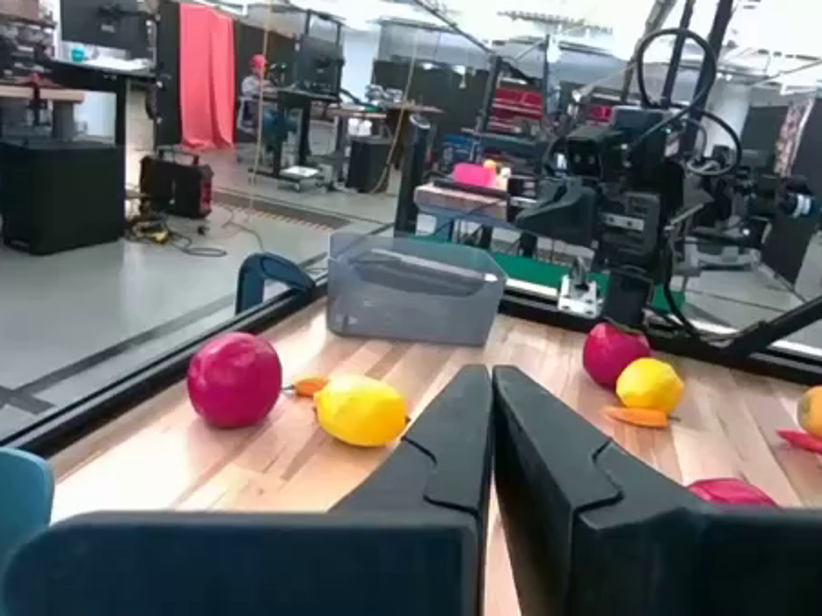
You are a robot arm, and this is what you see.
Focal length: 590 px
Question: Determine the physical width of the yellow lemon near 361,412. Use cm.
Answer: Around 6.5 centimeters

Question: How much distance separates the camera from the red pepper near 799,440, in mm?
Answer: Around 543 millimeters

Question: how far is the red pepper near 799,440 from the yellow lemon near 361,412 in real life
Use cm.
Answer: Around 41.2 centimeters

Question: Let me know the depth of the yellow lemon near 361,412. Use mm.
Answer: Around 417 millimeters

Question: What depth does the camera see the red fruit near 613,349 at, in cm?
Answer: Around 58.9 centimeters

